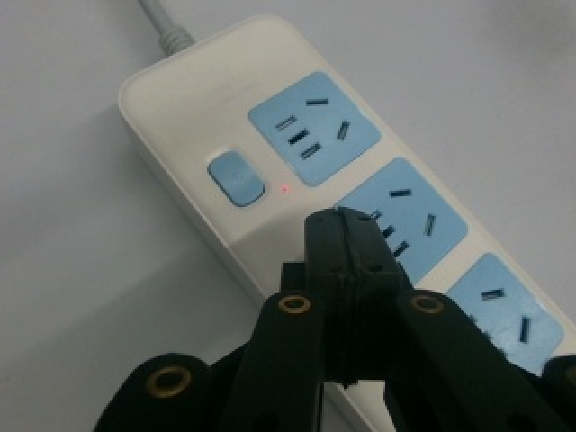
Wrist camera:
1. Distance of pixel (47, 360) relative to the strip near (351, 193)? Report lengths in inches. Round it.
The distance from the strip near (351, 193) to pixel (47, 360) is 4 in.
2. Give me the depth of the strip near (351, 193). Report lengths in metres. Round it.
The strip near (351, 193) sits 0.12 m from the camera.
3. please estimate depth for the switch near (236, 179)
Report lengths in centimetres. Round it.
The switch near (236, 179) has a depth from the camera of 12 cm.
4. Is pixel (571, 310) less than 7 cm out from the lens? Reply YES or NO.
NO
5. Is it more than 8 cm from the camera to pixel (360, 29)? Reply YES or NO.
YES
